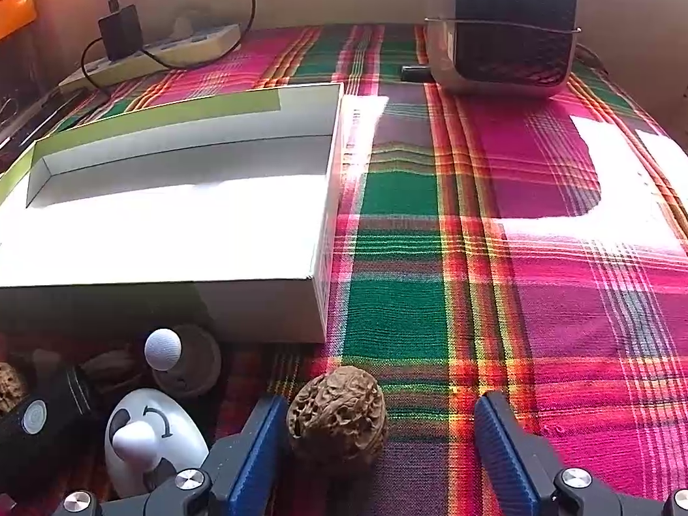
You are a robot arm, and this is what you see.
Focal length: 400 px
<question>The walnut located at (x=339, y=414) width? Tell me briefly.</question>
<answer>Somewhere near 1.1 inches.</answer>
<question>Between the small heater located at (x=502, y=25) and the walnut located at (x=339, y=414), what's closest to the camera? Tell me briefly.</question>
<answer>Pretty sure it's the walnut.</answer>
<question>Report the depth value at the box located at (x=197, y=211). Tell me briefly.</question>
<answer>It's roughly 7.4 inches from the lens.</answer>
